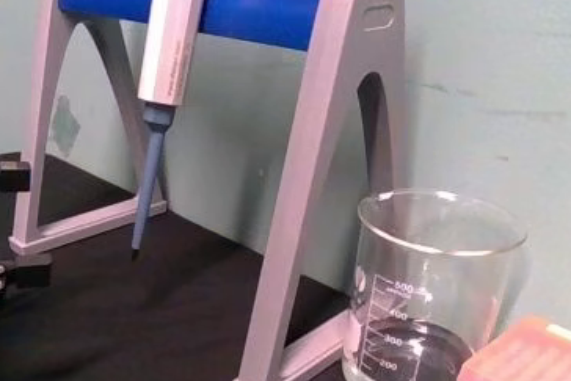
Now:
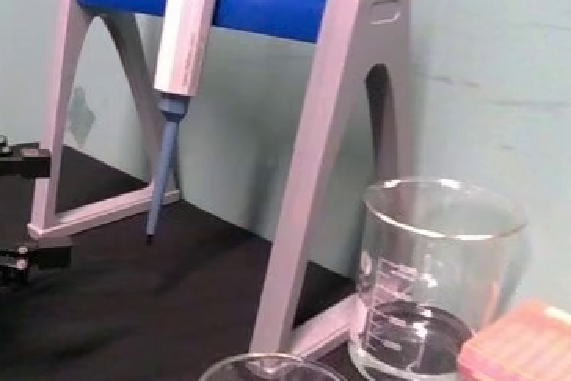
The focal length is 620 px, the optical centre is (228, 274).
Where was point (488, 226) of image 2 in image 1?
[486, 241]
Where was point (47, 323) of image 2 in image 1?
[28, 342]
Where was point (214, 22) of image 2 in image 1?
[200, 29]
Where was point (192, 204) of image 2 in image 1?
[179, 215]
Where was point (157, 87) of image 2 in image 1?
[141, 96]
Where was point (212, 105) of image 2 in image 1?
[200, 114]
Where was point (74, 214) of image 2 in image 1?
[57, 226]
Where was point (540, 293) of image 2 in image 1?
[539, 310]
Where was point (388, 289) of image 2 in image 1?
[382, 306]
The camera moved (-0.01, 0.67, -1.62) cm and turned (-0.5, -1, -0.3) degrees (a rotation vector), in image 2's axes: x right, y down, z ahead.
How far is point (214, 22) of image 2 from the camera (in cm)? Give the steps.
In image 1: (200, 29)
Lens distortion: small
Without the rotation = (200, 29) rotated by (0.5, 1, 0.3) degrees = (212, 23)
Disparity in x = 212 − 214 = -2 px, too small to triangulate
Depth ≈ 39.5 cm
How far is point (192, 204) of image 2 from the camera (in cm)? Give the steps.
In image 1: (179, 215)
Lens distortion: small
Without the rotation = (179, 215) rotated by (0.5, 1, 0.3) degrees = (190, 209)
Disparity in y = 209 − 204 = 5 px, too small to triangulate
Depth ≈ 65.6 cm
